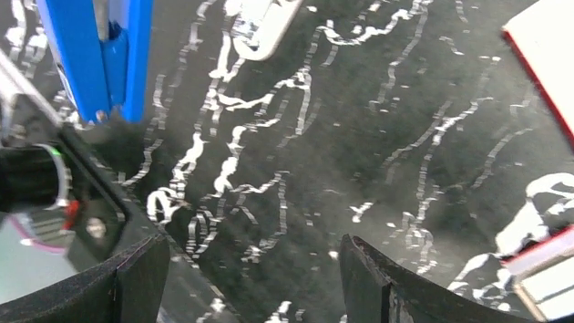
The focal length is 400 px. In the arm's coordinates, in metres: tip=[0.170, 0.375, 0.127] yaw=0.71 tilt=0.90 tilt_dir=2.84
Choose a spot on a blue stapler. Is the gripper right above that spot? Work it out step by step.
Blue stapler: pixel (96, 6)
Where the gripper would land: (356, 204)
Error right in the image ≈ -0.089 m
Error up in the image ≈ 0.100 m
Image right, in the arm's axes = (cos(yaw), sin(yaw)) = (cos(0.71), sin(0.71)) = (0.758, 0.652)
Image up, in the arm's axes = (-sin(yaw), cos(yaw)) = (-0.652, 0.758)
Move = error right × image right + error up × image up = -0.089 × (0.758, 0.652) + 0.100 × (-0.652, 0.758) = (-0.133, 0.018) m
New position = tip + move = (0.170, 0.375) + (-0.133, 0.018) = (0.037, 0.393) m
Length of the move = √((-0.133)² + 0.018²) = 0.134 m
Lined up (within 0.02 m)? 0.134 ≥ 0.02, so no
